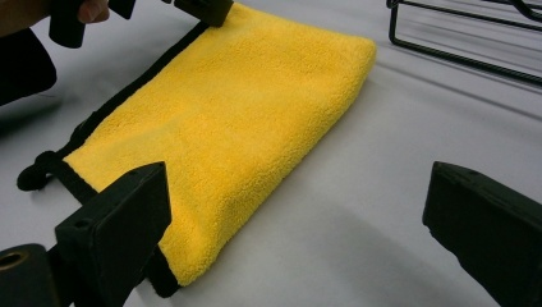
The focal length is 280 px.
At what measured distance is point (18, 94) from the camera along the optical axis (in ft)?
0.780

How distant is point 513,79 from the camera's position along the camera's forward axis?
0.170 metres

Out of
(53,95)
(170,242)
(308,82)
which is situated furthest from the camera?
(53,95)

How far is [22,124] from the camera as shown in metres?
0.262

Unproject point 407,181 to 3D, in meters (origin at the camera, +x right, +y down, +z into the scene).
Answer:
(0.073, 0.015, 0.148)

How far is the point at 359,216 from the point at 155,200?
103mm

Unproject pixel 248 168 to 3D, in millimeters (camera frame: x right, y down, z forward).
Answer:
(-12, 8, 150)

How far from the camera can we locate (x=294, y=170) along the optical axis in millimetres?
167

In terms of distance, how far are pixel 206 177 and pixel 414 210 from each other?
109 millimetres

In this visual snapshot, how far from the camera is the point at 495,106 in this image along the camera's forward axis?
162 mm

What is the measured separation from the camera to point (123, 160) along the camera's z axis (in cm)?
17.8

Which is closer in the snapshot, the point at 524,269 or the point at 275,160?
the point at 524,269

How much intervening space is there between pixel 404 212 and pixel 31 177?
0.813 ft

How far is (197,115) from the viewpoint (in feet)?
0.603

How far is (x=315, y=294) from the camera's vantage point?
0.127 meters

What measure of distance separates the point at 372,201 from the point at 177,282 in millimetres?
107

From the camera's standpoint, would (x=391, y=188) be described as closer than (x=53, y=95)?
Yes

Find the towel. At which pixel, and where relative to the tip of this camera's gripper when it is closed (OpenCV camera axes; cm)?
[242,115], offset (-2.6, -3.0, 6.1)
